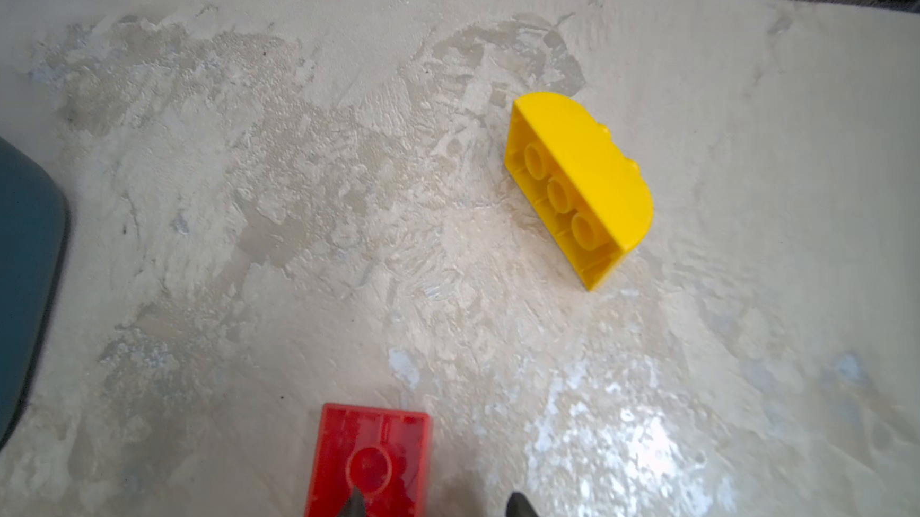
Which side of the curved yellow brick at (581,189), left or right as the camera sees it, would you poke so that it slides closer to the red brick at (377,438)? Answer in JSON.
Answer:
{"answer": "right"}
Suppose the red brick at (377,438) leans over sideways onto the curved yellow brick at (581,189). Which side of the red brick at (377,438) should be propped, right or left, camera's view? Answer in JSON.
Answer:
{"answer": "right"}
